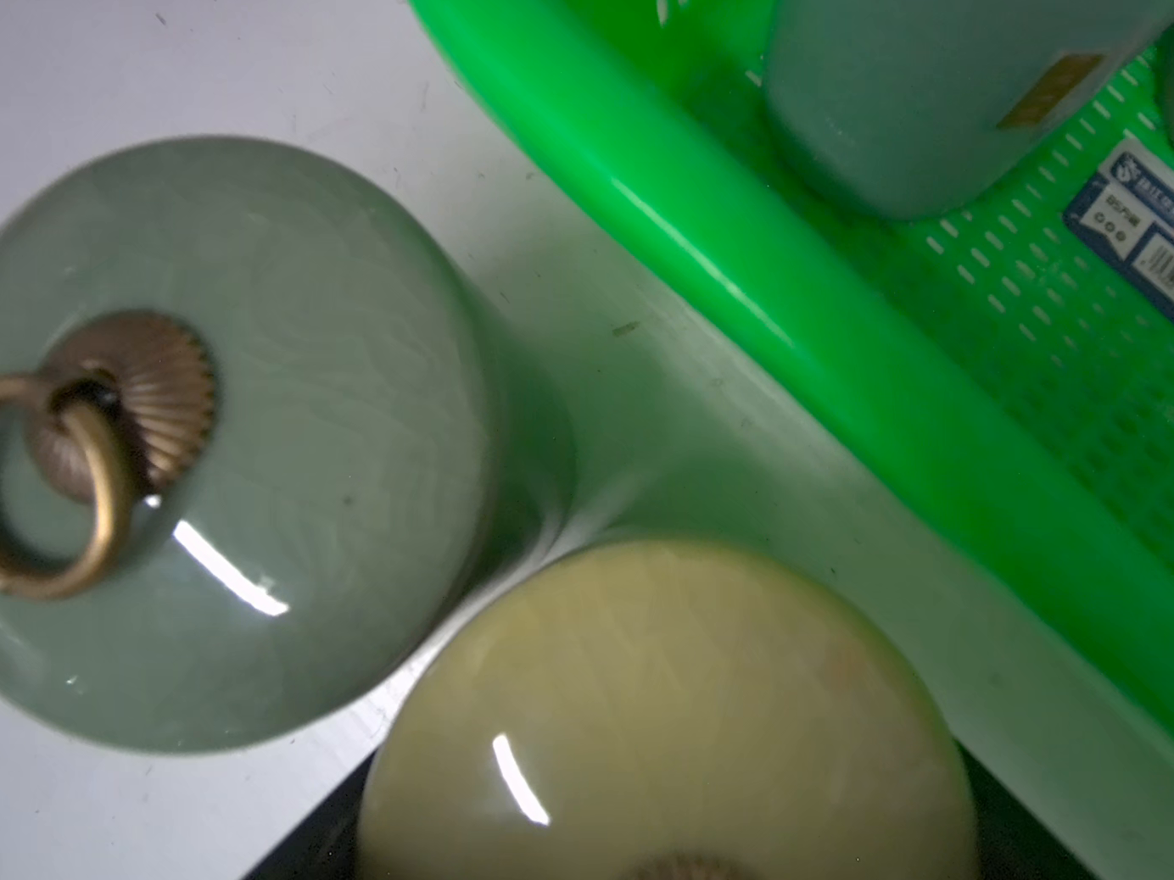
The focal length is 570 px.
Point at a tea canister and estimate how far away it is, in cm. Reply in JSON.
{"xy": [668, 724], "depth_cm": 6.6}
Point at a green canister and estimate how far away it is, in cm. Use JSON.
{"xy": [199, 440], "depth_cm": 6.6}
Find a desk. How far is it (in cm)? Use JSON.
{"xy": [67, 64], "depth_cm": 16.7}
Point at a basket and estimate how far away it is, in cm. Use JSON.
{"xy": [861, 352], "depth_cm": 6.5}
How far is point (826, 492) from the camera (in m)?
0.161
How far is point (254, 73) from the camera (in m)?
0.168
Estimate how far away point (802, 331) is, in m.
0.065
